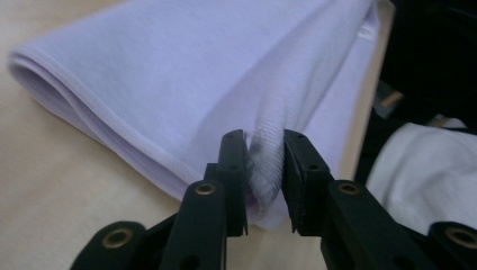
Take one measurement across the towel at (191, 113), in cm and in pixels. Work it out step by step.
Real size: about 21.8 cm
Edge pixels: (53, 113), (352, 113)
Size in pixels = 352 - 53 = 299 px
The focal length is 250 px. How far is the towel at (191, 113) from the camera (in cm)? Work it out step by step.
Distance = focal length * real size / size in pixels = 250 * 21.8 / 299 = 18.2 cm
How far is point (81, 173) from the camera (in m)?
0.125
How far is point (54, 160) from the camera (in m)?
0.125
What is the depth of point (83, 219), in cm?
11.5
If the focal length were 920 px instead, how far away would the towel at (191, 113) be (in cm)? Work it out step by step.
Distance = focal length * real size / size in pixels = 920 * 21.8 / 299 = 67.1 cm
